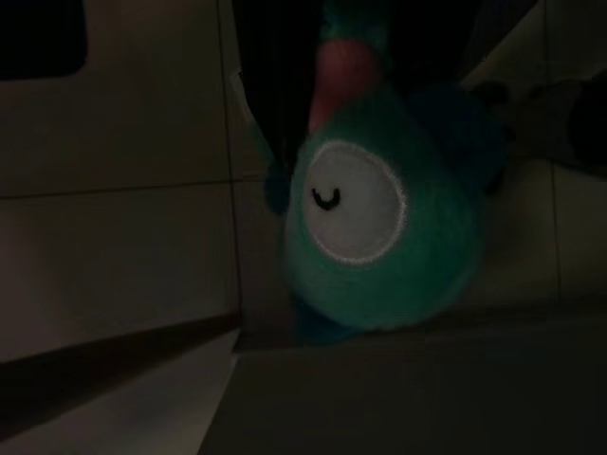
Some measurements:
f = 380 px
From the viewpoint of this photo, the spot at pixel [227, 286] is 67.8 cm away.
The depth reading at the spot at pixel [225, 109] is 65.8 cm.
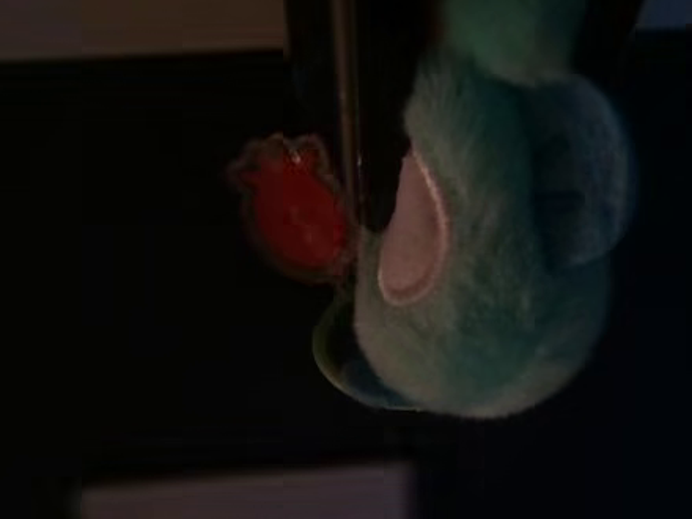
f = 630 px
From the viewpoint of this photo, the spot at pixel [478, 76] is 6.2 cm away.
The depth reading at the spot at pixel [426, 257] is 6.8 cm.
